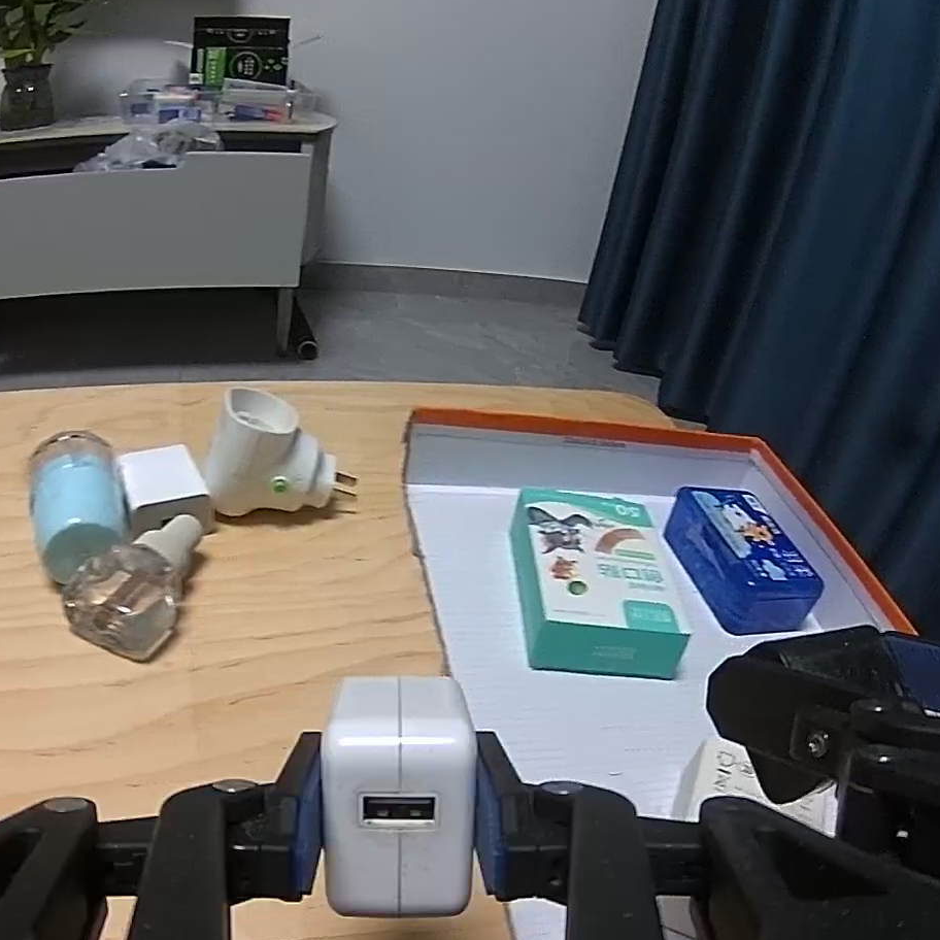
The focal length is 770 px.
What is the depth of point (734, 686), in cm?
15.1
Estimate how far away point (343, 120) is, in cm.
143.3
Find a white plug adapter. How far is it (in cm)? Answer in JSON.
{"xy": [264, 471], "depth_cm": 36.7}
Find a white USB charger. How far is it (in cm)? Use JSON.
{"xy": [400, 791], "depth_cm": 12.7}
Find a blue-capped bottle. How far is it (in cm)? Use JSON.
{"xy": [78, 502], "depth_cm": 32.2}
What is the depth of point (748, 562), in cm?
36.3
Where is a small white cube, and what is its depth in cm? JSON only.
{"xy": [163, 492], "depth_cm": 36.1}
